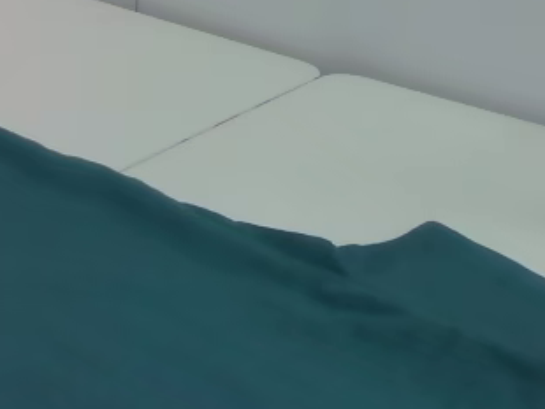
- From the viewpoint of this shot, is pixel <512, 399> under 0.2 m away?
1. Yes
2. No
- 2.
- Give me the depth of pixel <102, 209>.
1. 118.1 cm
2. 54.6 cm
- 2.
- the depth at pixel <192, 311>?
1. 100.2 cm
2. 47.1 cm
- 2.
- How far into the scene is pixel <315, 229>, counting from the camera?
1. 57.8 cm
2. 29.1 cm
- 1.
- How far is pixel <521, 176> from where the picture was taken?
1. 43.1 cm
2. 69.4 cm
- 2.
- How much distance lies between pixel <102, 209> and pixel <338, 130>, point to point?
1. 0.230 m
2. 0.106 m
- 1.
